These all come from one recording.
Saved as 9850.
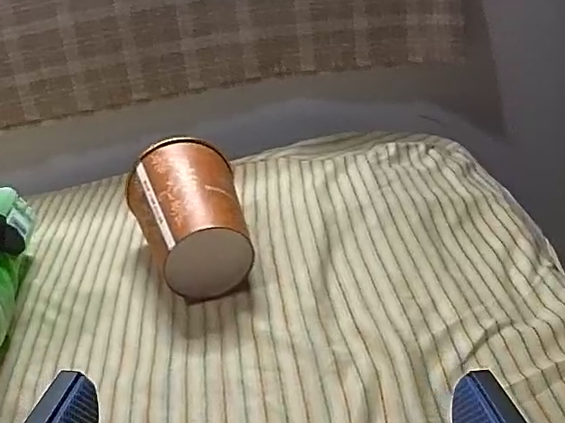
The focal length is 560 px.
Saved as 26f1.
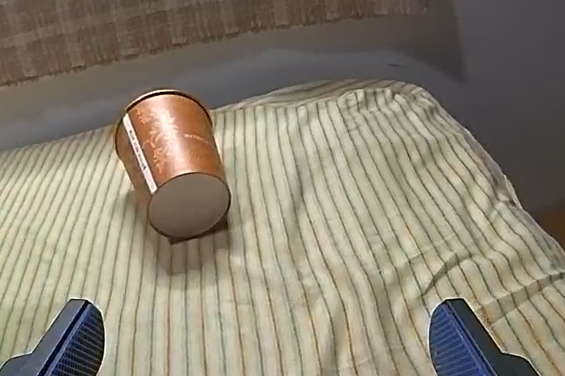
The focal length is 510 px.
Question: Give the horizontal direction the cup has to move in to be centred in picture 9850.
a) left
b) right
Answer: b) right

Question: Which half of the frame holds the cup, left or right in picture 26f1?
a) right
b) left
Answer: b) left

